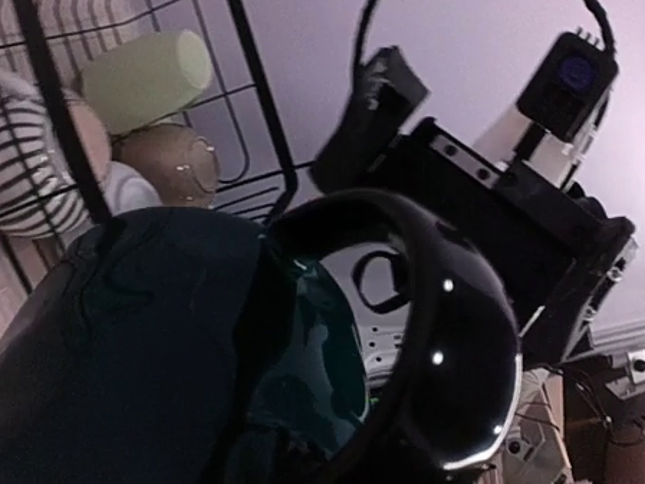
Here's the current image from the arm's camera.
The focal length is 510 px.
**How far back from the lens is pixel 394,117?
a) 0.83 m
b) 0.43 m
c) 0.22 m
d) 1.59 m**
c

**From where this photo was taken, how far away is pixel 469,221?
a) 0.11 m
b) 0.23 m**
b

**I need to know if pixel 173,477 is closer than 0.047 m to the camera.
a) Yes
b) No**
b

**depth from camera for pixel 175,440
a) 0.04 m
b) 0.02 m
c) 0.07 m
d) 0.15 m**
c

